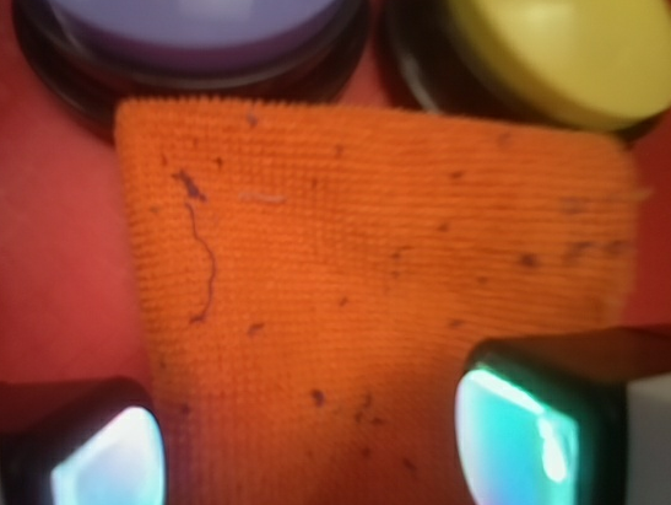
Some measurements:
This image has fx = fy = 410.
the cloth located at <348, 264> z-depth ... 3.3 inches
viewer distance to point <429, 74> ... 3.8 inches
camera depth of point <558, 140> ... 3.1 inches
